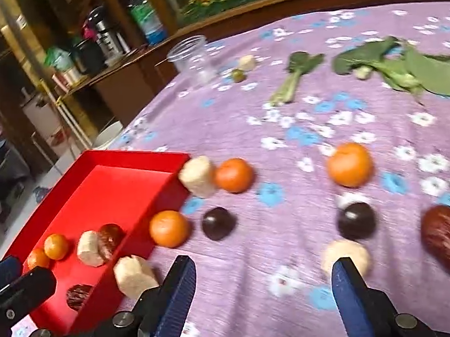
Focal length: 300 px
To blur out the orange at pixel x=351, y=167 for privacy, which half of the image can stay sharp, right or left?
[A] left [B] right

A

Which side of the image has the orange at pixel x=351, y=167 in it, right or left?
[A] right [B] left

A

